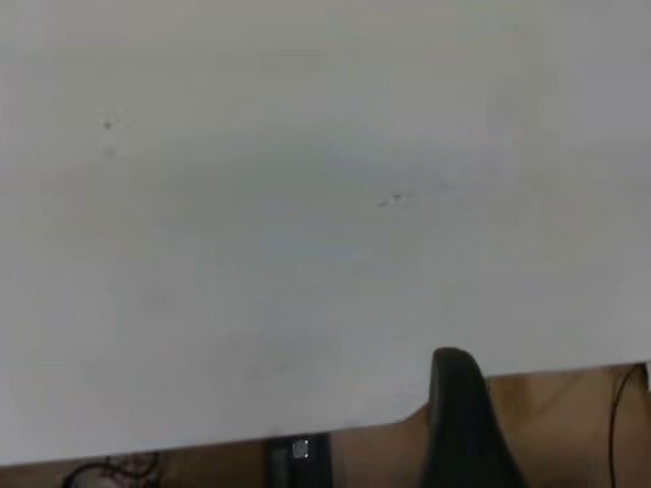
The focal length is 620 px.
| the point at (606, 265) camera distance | 0.45 m |
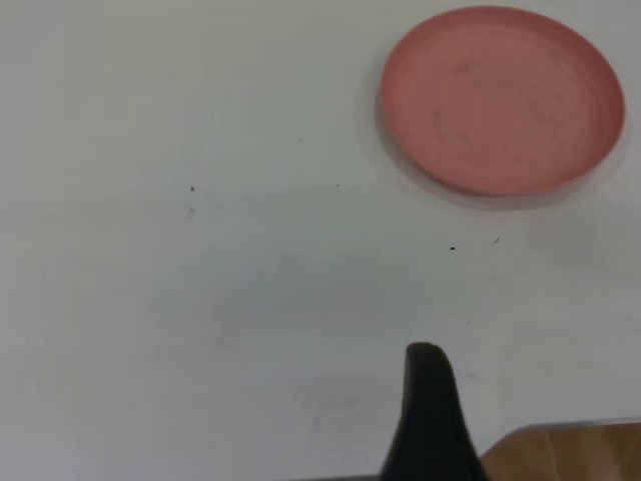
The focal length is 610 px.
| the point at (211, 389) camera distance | 0.42 m |
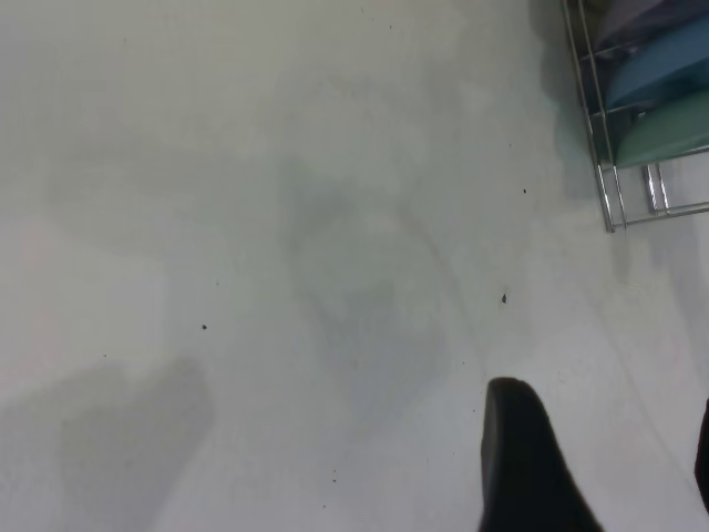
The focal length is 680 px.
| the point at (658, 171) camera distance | 0.52 m |
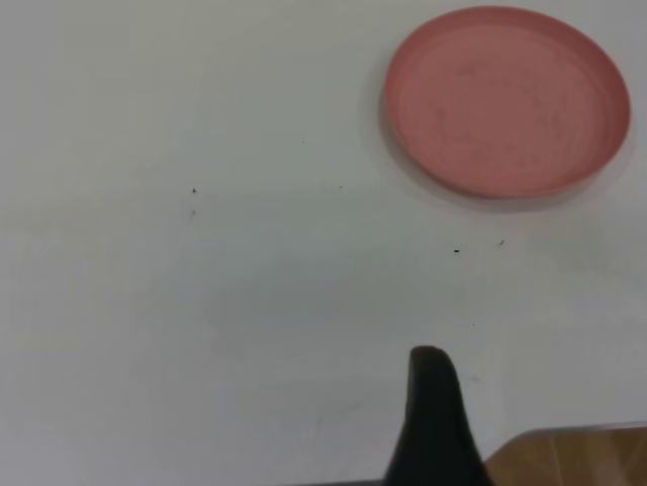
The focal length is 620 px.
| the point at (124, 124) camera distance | 0.52 m |
